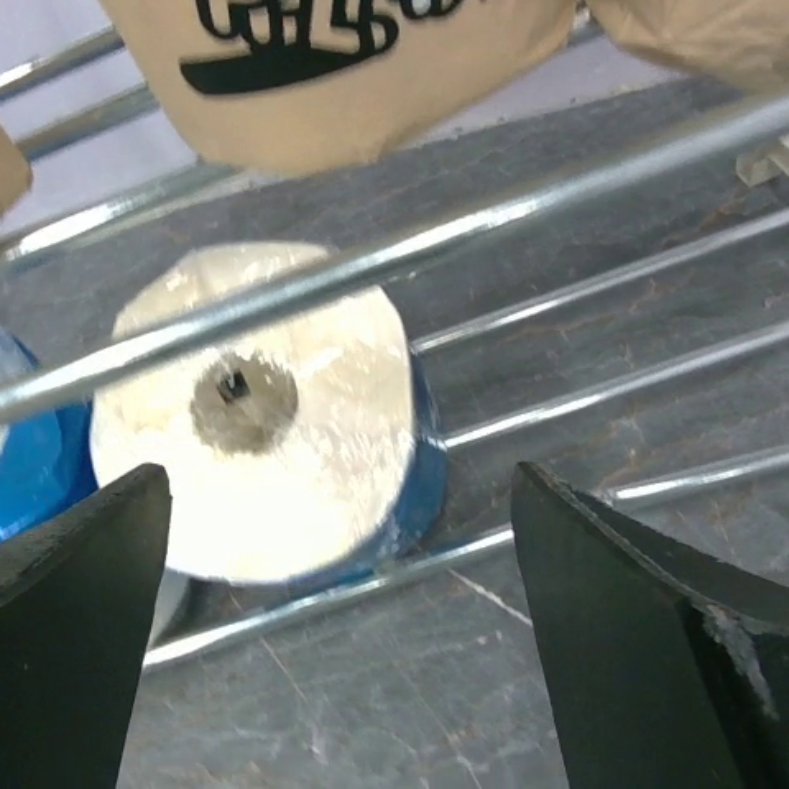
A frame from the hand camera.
(1) Should a centred tool travel away from or towards the right side of the frame to grab the shelf rod at pixel (740, 127)?
Solution: Towards.
(2) If you set aside whichever of the roll at pixel (285, 419) and the shelf rod at pixel (740, 127) is farther from the camera, is the shelf rod at pixel (740, 127) what remains?
Solution: Yes.
(3) Suppose the shelf rod at pixel (740, 127) gets carried past the roll at pixel (285, 419) to its far side. Would it go left or right across the image?
Solution: Left.
